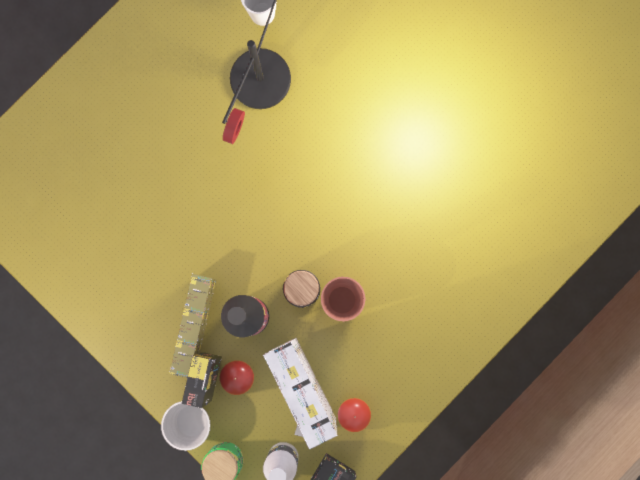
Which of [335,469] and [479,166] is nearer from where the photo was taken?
[335,469]

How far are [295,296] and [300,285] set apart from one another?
0.89 inches

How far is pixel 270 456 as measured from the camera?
1.765 meters

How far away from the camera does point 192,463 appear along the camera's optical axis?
2.722 metres

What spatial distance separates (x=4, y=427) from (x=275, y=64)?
55.67 inches

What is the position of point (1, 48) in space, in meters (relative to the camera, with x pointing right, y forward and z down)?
(-0.918, 2.820, -0.552)

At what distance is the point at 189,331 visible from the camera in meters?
1.844

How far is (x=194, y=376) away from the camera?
176.0cm

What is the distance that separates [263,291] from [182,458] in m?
0.978

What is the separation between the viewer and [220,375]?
1.877 meters

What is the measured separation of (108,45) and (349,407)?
867 mm

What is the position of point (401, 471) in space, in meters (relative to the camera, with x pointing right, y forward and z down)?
(0.226, 2.718, 0.643)

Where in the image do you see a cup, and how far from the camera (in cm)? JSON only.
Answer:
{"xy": [185, 426], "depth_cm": 190.8}

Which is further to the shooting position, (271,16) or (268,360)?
(271,16)

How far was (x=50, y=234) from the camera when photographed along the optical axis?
1.943m

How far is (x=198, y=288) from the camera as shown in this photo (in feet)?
6.071

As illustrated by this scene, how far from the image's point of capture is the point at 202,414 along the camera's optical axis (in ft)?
6.265

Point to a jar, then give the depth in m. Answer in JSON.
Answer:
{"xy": [222, 462], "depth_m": 1.794}

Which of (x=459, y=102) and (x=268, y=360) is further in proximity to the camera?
(x=459, y=102)
